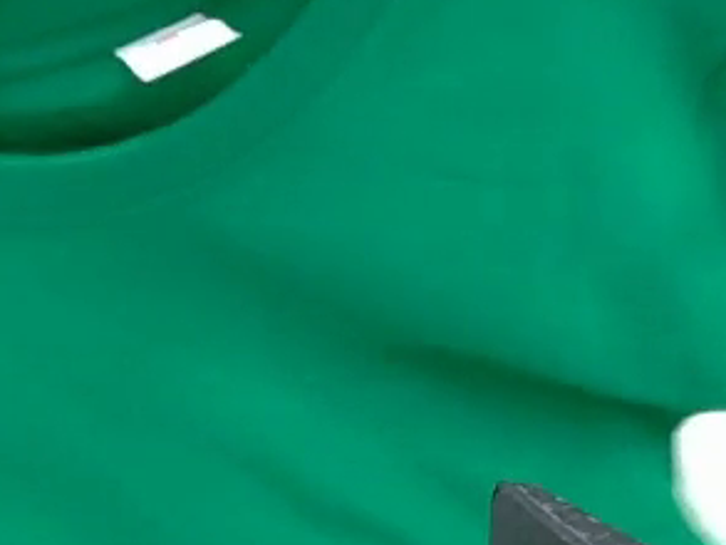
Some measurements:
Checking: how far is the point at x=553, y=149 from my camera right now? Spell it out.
Thirty-two centimetres
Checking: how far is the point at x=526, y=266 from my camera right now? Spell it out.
Thirty-three centimetres
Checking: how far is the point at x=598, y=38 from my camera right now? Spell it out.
Thirty-two centimetres
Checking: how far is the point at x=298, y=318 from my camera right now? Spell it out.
Thirty-two centimetres
